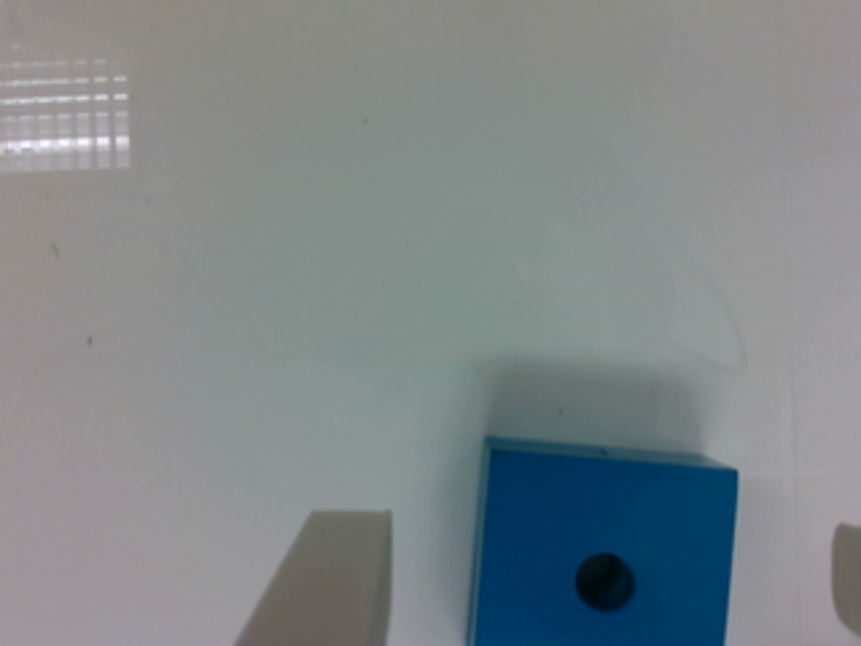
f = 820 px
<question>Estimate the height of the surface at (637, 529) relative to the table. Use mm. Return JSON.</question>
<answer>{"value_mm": 23}</answer>
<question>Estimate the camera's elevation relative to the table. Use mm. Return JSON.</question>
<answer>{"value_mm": 261}</answer>
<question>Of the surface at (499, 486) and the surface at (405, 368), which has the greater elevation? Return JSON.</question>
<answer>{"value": "surface at (499, 486)"}</answer>
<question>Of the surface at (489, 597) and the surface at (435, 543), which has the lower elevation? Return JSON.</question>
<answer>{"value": "surface at (435, 543)"}</answer>
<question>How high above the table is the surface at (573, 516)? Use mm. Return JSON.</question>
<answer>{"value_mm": 23}</answer>
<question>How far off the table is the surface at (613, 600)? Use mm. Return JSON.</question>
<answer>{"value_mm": 19}</answer>
